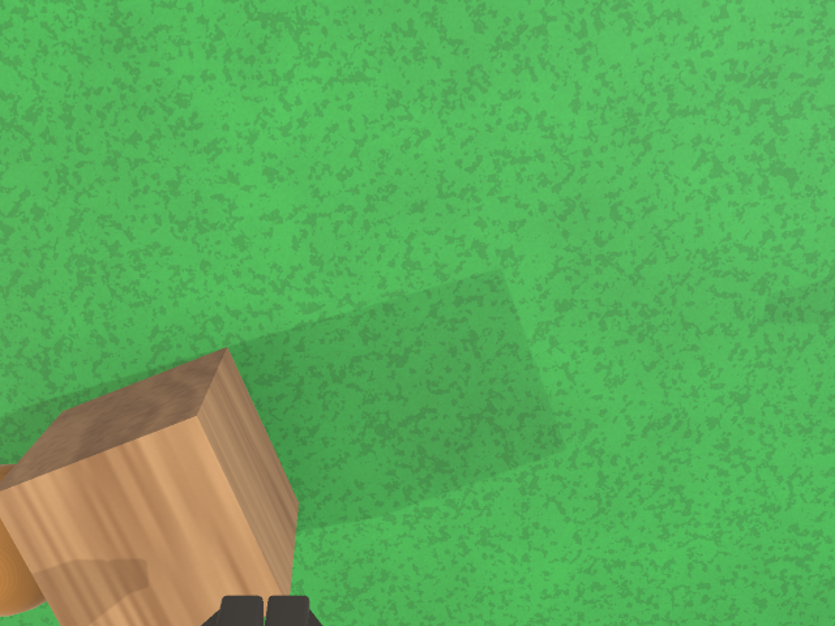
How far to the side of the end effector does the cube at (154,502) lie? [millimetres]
Looks like 28 millimetres to the left.
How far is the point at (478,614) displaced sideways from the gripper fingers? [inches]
Probably 2.2 inches to the right.
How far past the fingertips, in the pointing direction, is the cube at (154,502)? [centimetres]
Approximately 3.5 centimetres.
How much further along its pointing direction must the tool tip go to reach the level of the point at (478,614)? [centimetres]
Roughly 8.5 centimetres.
